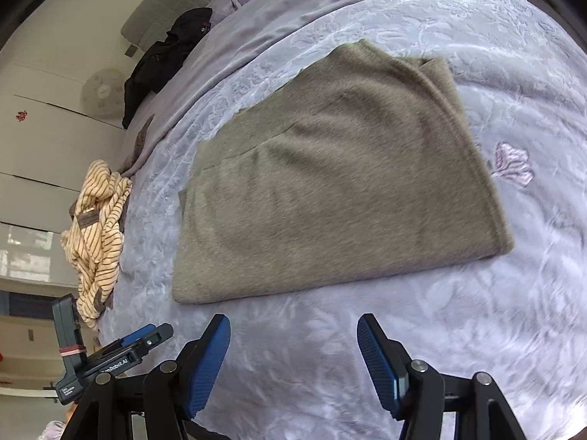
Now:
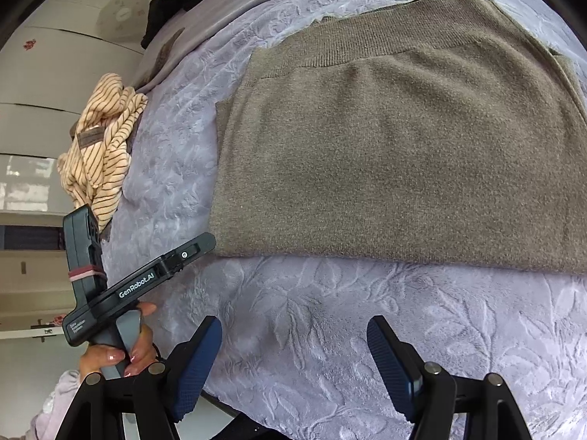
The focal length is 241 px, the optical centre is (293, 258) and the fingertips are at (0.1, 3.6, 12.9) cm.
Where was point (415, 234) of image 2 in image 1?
[291, 268]
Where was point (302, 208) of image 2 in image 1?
[231, 264]
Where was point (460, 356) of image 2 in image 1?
[333, 353]
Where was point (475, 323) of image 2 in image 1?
[343, 327]
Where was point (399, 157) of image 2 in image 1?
[281, 216]
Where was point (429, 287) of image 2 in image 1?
[308, 306]
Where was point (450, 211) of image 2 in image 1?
[315, 247]
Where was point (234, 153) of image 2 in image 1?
[191, 229]
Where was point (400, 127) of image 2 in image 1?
[282, 193]
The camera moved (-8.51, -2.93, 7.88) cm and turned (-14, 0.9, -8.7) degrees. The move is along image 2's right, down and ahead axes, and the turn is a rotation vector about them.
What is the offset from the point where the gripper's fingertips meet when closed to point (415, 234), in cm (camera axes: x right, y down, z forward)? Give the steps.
Match in image 1: (291, 268)
Lens distortion: too large to triangulate
Depth by eye ≈ 15.0 cm
Right of the camera ≈ 8.4 cm
Down from the camera ≈ -1.6 cm
Offset = (right, down, depth) - fingertips = (8.4, -1.6, 15.0) - (0.1, 3.6, 12.9) = (8.3, -5.2, 2.1) cm
If I closed now, would that point be between the fingertips? no
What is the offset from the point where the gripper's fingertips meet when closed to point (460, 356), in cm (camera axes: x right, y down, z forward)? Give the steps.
Match in image 1: (333, 353)
Lens distortion: too large to triangulate
Depth by eye ≈ 12.3 cm
Right of the camera ≈ 11.2 cm
Down from the camera ≈ 6.6 cm
Offset = (right, down, depth) - fingertips = (11.2, 6.6, 12.3) - (0.1, 3.6, 12.9) = (11.1, 3.0, -0.6) cm
If I closed now, would that point be between the fingertips? no
